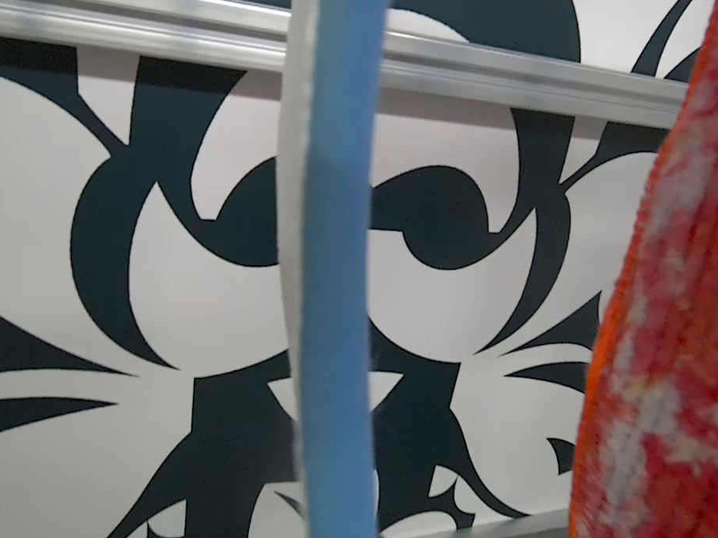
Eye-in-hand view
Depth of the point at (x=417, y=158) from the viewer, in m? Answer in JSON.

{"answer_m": 0.38}

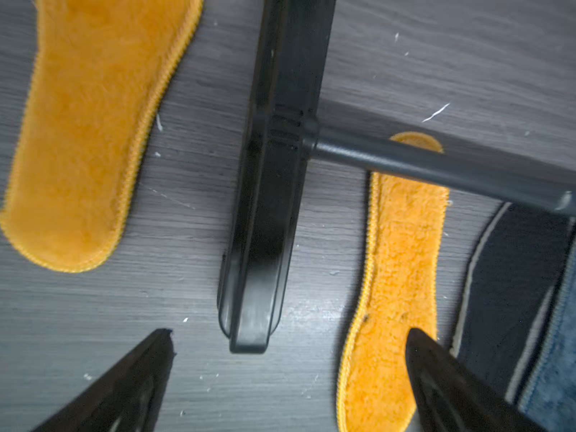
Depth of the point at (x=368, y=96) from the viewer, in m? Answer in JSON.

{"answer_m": 0.16}

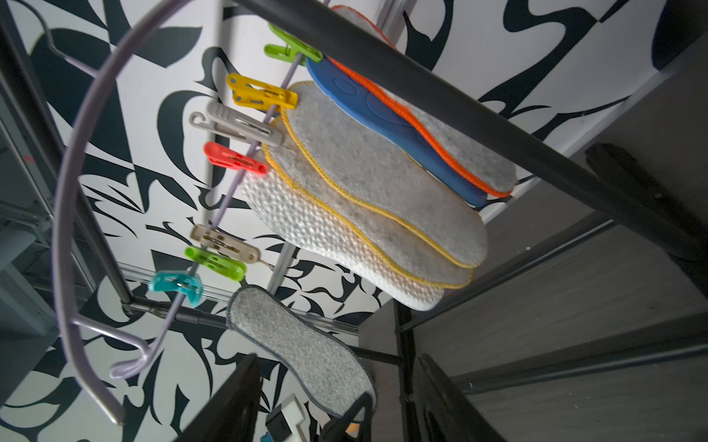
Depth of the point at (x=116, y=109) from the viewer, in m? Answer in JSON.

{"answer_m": 0.47}

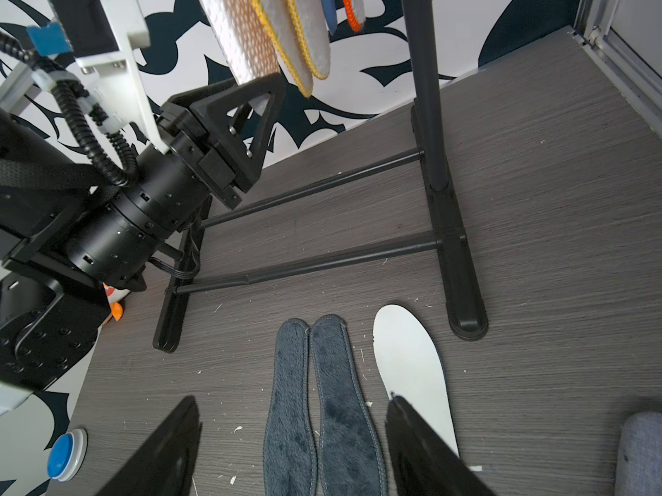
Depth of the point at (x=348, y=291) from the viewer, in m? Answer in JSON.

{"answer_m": 0.44}

